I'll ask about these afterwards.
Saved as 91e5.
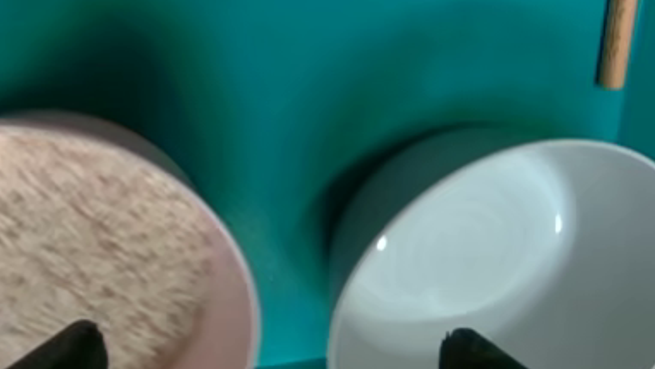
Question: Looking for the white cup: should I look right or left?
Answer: Right.

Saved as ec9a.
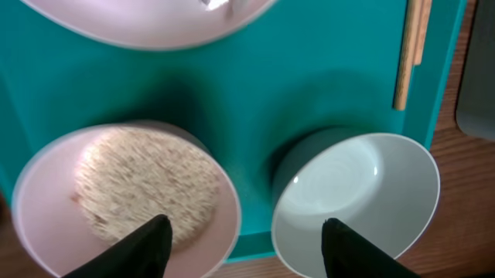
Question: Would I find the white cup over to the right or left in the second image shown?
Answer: Right.

